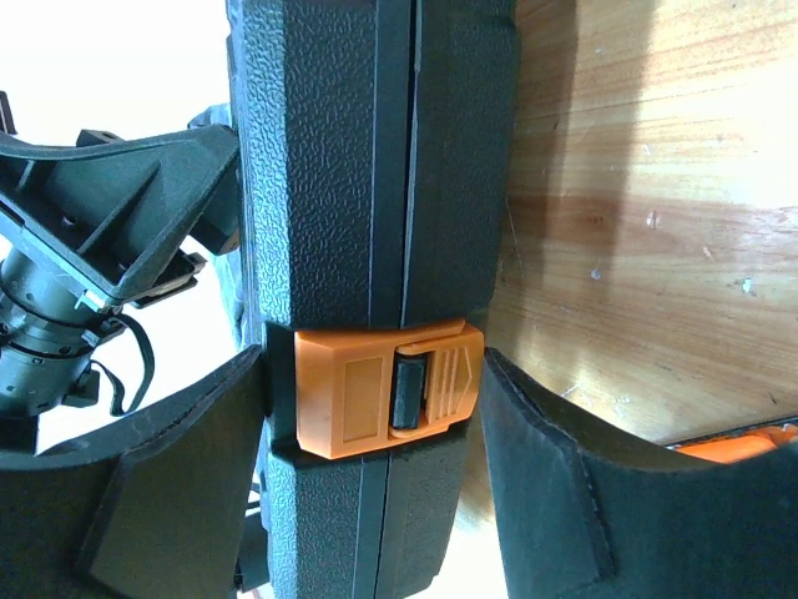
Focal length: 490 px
**Quick one: depth of the orange latch at pixel (344, 368)? Roughly is fine. Spell it out.**
twelve centimetres

